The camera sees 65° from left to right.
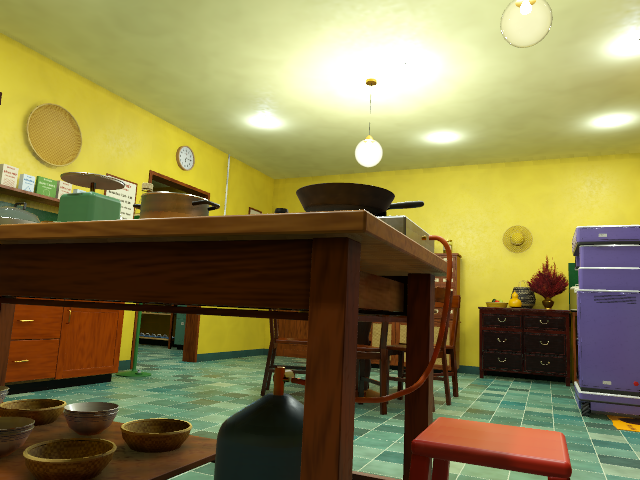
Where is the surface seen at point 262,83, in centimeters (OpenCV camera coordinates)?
(-54.0, -146.9, 471.8)

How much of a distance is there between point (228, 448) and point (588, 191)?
6.260 m

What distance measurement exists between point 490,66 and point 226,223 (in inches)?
153.17

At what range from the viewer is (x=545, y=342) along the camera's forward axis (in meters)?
5.773

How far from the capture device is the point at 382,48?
3.997 metres

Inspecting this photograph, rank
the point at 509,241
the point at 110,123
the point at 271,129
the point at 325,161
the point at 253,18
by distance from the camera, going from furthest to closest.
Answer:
the point at 325,161 → the point at 509,241 → the point at 271,129 → the point at 110,123 → the point at 253,18

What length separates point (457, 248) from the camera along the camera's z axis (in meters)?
6.774

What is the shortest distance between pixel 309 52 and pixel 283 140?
7.209 feet

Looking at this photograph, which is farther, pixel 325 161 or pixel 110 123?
pixel 325 161

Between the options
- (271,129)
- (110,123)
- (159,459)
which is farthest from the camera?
(271,129)

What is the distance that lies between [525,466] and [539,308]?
19.441 ft

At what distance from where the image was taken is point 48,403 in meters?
1.996

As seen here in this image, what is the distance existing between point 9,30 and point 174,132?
6.934 feet

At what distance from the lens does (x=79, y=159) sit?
471.5 centimetres

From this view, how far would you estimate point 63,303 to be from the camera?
1191mm

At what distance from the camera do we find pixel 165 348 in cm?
803.6

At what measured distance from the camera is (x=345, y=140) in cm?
615.0

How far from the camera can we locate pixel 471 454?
88.7 centimetres

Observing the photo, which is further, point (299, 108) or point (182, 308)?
point (299, 108)

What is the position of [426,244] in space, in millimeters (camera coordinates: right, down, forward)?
(306, 13, 1445)

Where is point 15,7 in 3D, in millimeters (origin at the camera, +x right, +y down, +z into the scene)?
(-2231, -1703, 3683)

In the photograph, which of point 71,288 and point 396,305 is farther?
point 396,305

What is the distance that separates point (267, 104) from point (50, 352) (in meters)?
3.040
